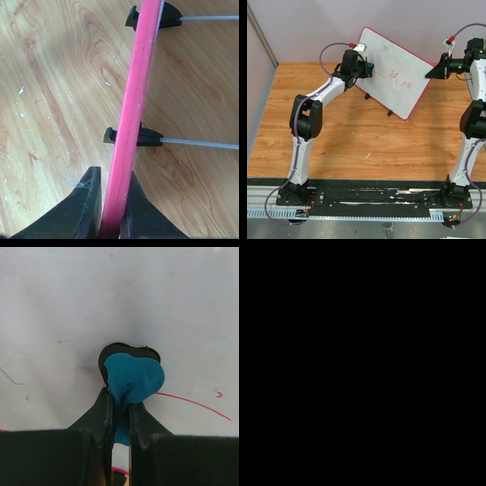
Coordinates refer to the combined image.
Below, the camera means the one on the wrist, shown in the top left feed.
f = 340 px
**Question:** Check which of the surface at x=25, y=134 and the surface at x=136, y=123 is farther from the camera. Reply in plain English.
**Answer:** Of the surface at x=25, y=134 and the surface at x=136, y=123, the more distant from the viewpoint is the surface at x=25, y=134.

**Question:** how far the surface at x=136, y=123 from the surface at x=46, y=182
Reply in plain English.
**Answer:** Taking depth into account, the surface at x=136, y=123 and the surface at x=46, y=182 are 38.5 centimetres apart.

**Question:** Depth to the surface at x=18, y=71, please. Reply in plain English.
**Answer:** From where the picture was taken, the surface at x=18, y=71 is about 55.8 centimetres away.

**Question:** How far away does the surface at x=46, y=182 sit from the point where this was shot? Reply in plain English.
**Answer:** Looking through the camera, the surface at x=46, y=182 is about 45.8 centimetres away.

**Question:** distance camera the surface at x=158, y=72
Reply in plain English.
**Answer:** The surface at x=158, y=72 sits 42.2 centimetres from the camera.

